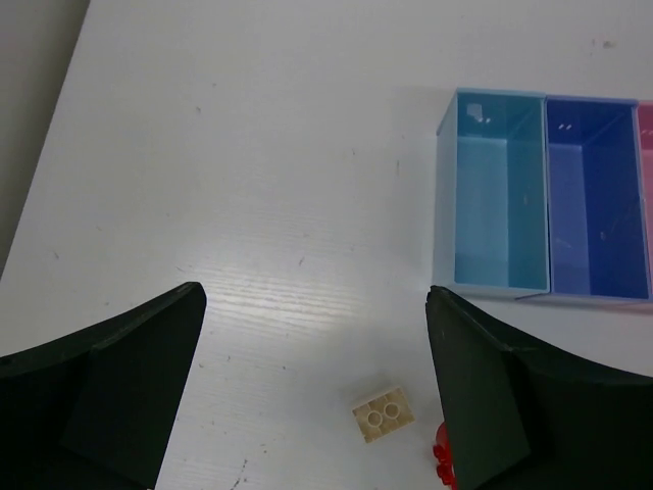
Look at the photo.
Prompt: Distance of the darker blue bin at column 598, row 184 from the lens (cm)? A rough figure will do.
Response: 37 cm.

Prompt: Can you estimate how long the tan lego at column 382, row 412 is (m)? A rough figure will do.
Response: 0.05 m.

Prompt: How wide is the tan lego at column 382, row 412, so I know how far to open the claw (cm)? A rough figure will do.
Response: 3 cm.

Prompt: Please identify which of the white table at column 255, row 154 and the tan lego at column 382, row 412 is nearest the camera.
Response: The tan lego.

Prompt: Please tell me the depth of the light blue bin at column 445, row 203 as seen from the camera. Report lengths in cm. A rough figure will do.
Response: 35 cm.

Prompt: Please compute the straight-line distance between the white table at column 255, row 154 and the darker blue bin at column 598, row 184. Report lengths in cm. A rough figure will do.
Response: 33 cm.

